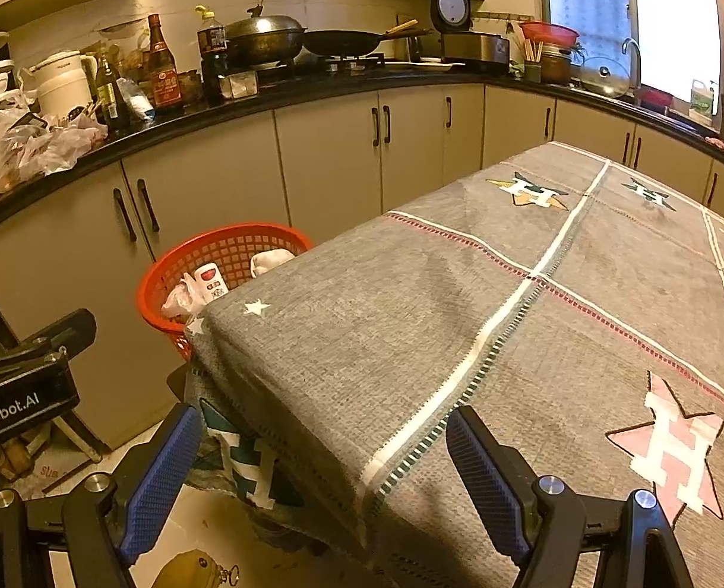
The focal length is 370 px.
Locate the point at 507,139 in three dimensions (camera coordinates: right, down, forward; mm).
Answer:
(700, -726, 1514)

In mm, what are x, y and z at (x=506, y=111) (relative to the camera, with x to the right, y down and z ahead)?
(685, -834, 1435)

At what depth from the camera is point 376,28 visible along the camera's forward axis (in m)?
1.511

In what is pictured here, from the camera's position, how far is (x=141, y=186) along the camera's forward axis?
2.112ft

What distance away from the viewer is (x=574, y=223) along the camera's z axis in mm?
324

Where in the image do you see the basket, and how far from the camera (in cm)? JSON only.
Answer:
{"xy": [175, 285], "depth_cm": 42.6}

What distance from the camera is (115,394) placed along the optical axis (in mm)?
785

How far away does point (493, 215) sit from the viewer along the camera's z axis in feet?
1.064

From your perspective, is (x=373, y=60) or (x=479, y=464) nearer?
(x=479, y=464)

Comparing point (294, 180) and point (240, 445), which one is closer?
point (240, 445)

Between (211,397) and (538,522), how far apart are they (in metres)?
0.231

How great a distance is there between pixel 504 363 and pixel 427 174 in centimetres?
133.3

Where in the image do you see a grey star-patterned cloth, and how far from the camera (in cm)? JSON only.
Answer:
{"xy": [537, 315], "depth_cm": 21.5}

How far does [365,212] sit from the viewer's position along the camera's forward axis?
4.028ft

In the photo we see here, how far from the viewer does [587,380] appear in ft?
0.566

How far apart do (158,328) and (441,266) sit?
0.855 ft

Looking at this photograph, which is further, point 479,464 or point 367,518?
point 367,518

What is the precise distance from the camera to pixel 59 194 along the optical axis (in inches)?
20.19

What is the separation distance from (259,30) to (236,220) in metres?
0.613
